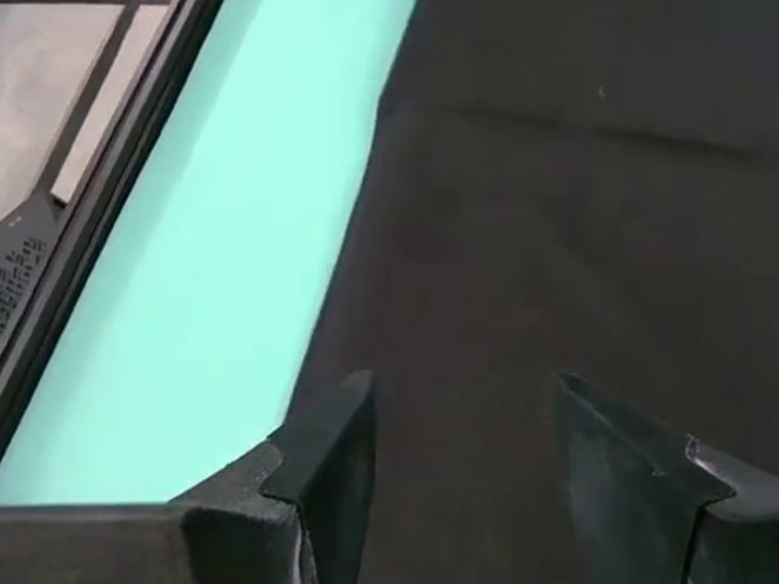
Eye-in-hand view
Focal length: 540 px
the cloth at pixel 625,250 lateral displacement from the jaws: Right 8.8 centimetres.
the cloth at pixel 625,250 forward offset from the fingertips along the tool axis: 14.3 centimetres.
